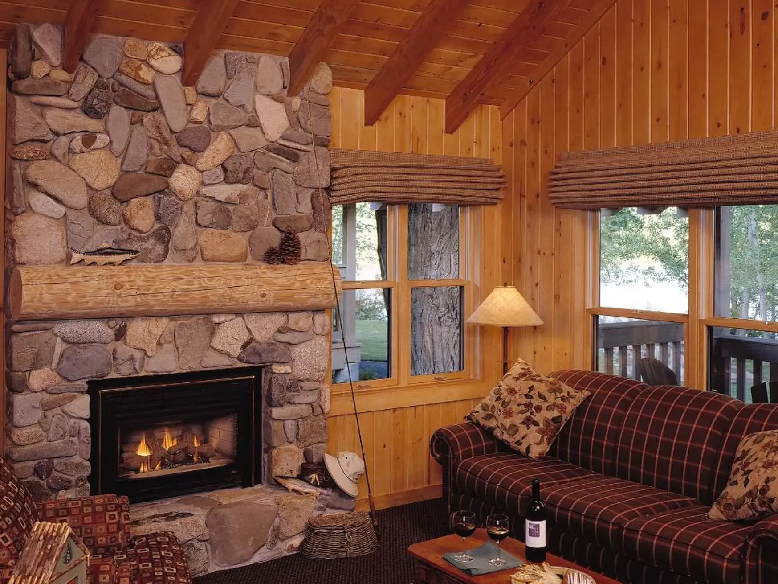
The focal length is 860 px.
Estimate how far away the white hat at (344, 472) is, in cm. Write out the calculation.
Edge pixels: (351, 451), (351, 497)
Real size ≈ 26.4 cm
Apparent size = 497 - 451 = 46 px
Distance from the camera = focal length × real size / apparent size = 860 × 26.4 / 46 = 493.6 cm
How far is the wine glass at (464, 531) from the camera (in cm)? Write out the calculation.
Edge pixels: (461, 510), (467, 559)
Real size ≈ 19.9 cm
Apparent size = √((467 - 461)² + (559 - 510)²) = 49 px
Distance from the camera = focal length × real size / apparent size = 860 × 19.9 / 49 = 349.3 cm
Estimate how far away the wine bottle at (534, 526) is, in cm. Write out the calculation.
Edge pixels: (536, 479), (536, 563)
Real size ≈ 32.7 cm
Apparent size = 563 - 479 = 84 px
Distance from the camera = focal length × real size / apparent size = 860 × 32.7 / 84 = 334.8 cm
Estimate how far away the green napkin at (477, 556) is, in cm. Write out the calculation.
Edge pixels: (443, 556), (521, 565)
Real size ≈ 31.0 cm
Apparent size = √((521 - 443)² + (565 - 556)²) = 79 px
Distance from the camera = focal length × real size / apparent size = 860 × 31.0 / 79 = 337.5 cm
